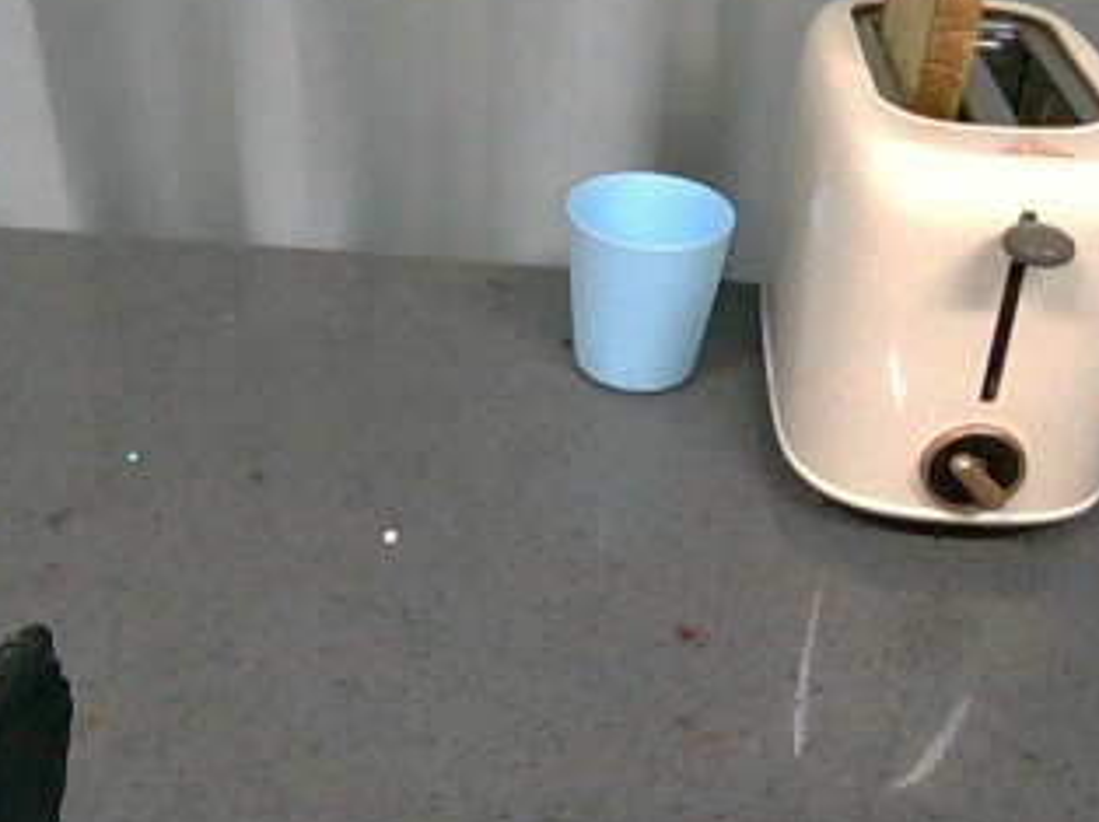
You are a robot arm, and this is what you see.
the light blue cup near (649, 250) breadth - 2.6 in
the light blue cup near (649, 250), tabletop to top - 3.2 in
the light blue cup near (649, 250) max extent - 4.2 in
